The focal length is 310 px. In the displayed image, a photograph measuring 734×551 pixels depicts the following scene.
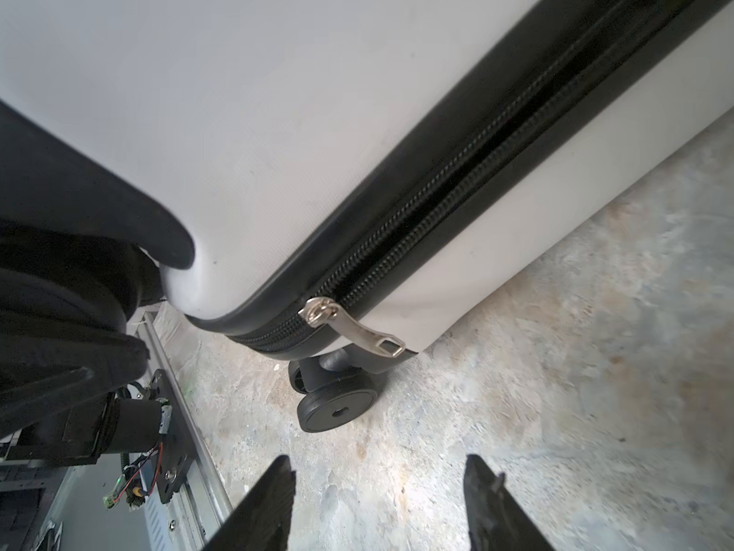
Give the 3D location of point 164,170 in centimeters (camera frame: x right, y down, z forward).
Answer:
(-5.0, -2.4, 7.9)

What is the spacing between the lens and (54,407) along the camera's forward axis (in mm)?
108

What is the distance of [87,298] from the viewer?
3.87 inches

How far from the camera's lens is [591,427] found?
150 millimetres

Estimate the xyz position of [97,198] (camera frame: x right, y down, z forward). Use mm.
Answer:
(-66, -17, 77)

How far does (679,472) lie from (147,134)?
0.731 feet

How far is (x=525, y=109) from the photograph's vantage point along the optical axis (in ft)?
0.31

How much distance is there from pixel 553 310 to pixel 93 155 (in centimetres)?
20.7

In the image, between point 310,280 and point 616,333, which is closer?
point 310,280

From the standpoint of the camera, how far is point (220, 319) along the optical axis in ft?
0.37

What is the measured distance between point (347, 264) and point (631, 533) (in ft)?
0.55

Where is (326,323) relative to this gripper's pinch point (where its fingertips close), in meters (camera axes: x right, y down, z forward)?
(-0.016, -0.039, 0.029)

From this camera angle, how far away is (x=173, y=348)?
52.1 cm

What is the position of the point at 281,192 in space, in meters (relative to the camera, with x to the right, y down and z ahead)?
(-0.025, -0.022, 0.092)

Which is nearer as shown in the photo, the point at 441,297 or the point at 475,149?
the point at 475,149

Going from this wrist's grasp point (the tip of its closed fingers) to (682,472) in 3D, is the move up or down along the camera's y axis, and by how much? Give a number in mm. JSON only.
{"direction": "down", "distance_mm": 23}

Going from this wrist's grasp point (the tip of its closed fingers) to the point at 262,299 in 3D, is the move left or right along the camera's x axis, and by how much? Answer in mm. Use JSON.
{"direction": "left", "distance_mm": 38}

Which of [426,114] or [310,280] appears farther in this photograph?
[310,280]

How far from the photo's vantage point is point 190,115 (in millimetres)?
74

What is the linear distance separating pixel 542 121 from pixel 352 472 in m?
0.23

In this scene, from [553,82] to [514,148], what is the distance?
0.02 m

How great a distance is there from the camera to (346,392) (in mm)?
195

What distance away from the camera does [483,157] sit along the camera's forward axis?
0.10 meters

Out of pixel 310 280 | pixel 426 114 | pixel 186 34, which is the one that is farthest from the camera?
pixel 310 280

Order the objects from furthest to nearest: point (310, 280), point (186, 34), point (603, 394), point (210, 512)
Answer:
point (210, 512), point (603, 394), point (310, 280), point (186, 34)

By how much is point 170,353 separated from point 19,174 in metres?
0.54

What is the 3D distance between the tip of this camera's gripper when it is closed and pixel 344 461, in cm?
16.6
